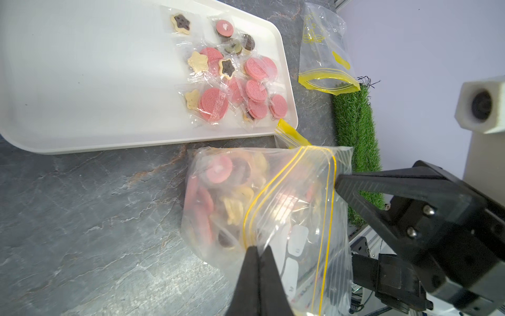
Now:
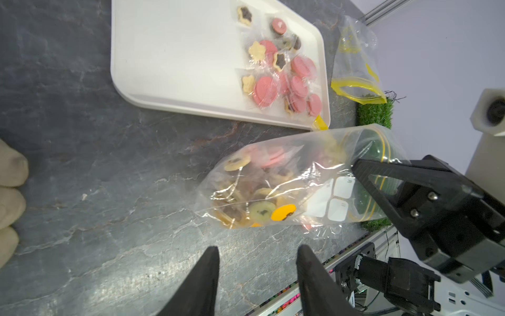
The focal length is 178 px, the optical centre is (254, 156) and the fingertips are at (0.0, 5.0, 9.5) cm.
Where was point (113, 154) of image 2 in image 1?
[24, 213]
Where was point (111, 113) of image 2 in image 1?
[15, 167]
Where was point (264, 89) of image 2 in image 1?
[212, 103]
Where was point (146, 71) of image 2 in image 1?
[54, 112]
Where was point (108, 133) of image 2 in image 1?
[14, 191]
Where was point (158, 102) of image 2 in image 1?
[73, 145]
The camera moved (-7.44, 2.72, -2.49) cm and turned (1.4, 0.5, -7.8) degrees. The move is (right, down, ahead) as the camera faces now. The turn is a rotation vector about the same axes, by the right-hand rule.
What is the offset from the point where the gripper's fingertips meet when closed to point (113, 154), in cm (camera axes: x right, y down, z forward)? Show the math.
Same point in image 1: (24, 213)
Lens distortion: small
Without the rotation = (24, 213) rotated by (-1.4, -0.5, 7.8) degrees = (12, 186)
Parallax in x = 12 - 113 = -101 px
Pixels from centre = 12 - 254 = -242 px
Depth = (focal length * move right - pixels from centre * move ahead) / parallax = (178 * (-7.44) - (-242) * (-2.49)) / (-101) = (-1324.32 - 602.58) / (-101) = -1926.9 / (-101) = 19.1 cm
Right of the camera = (x - centre x) * depth / focal length = (113 - 254) * 19.1 / 178 = -15.1 cm
Down from the camera = (y - centre y) * depth / focal length = (154 - 156) * 19.1 / 178 = -0.2 cm
Offset = (right, down, depth) - fingertips = (-15.1, -0.2, 19.1) - (0.0, 5.0, 9.5) = (-15.1, -5.2, 9.6) cm
Would the fingertips close on that exact spot? no
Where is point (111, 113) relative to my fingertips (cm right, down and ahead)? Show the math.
Same point in image 1: (15, 167)
Lens distortion: small
Without the rotation = (15, 167) rotated by (-1.4, -0.5, 7.8) degrees = (11, 138)
Parallax in x = 11 - 111 = -100 px
Pixels from centre = 11 - 254 = -243 px
Depth = (focal length * move right - pixels from centre * move ahead) / parallax = (178 * (-7.44) - (-243) * (-2.49)) / (-100) = (-1324.32 - 605.07) / (-100) = -1929.39 / (-100) = 19.3 cm
Right of the camera ≈ -15.6 cm
Down from the camera ≈ -4.3 cm
Offset = (right, down, depth) - fingertips = (-15.6, -4.3, 19.3) - (0.0, 5.0, 9.5) = (-15.6, -9.3, 9.8) cm
Would the fingertips close on that exact spot? no
